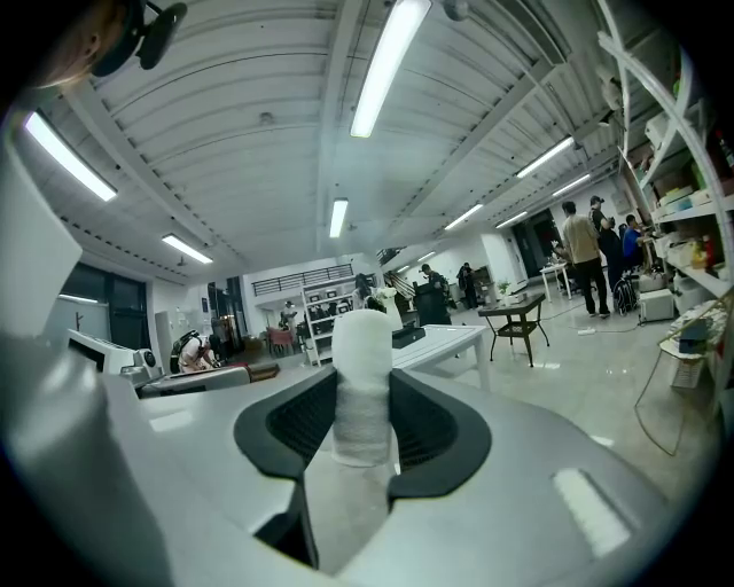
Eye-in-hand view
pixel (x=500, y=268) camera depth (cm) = 448
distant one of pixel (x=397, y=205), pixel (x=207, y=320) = pixel (x=207, y=320)
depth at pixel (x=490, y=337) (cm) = 256
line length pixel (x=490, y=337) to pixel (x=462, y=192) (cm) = 307
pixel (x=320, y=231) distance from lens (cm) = 328
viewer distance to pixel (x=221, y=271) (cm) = 376
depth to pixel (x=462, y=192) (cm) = 326
